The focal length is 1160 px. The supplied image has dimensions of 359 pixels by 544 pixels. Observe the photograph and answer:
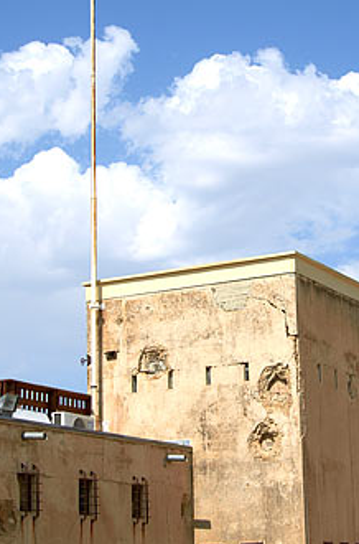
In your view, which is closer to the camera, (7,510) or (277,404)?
(7,510)

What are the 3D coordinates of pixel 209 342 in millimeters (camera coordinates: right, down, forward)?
(682, 1566, 25991)

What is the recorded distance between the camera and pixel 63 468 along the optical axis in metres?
21.9

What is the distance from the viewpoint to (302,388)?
25.0 m

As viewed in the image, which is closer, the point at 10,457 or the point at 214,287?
the point at 10,457

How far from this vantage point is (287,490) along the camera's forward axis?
24639 mm

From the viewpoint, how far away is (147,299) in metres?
26.8

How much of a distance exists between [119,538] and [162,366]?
458cm

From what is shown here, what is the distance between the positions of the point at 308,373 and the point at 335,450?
6.89ft

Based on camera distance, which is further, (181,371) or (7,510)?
(181,371)

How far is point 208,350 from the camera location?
85.2ft

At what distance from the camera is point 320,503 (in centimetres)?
2511

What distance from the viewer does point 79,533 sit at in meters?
22.1

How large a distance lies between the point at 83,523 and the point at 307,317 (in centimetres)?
701

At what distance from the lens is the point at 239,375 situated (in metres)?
25.6

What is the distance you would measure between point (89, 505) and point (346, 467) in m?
7.02

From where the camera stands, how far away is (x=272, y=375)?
83.0 feet

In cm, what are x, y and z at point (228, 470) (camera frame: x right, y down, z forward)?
(106, 431, 2530)

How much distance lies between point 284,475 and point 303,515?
36.7 inches

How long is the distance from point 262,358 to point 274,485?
8.98ft

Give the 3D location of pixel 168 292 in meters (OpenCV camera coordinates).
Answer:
(-0.24, 0.47, 26.59)
